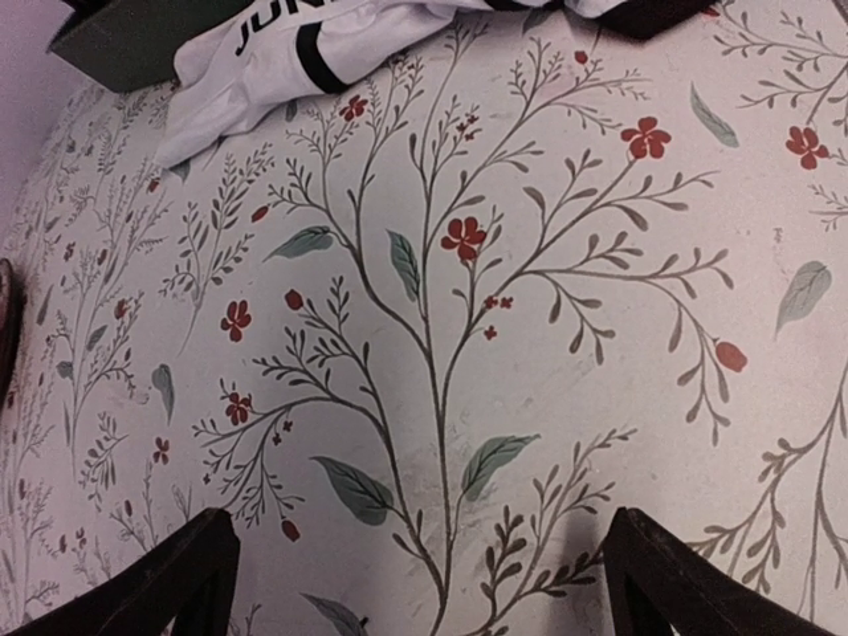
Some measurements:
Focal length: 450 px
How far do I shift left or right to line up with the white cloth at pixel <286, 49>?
left 6.1 centimetres

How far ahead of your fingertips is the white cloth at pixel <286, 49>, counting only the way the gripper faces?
14.6 centimetres

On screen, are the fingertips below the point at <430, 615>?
no

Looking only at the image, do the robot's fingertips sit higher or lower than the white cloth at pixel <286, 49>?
lower

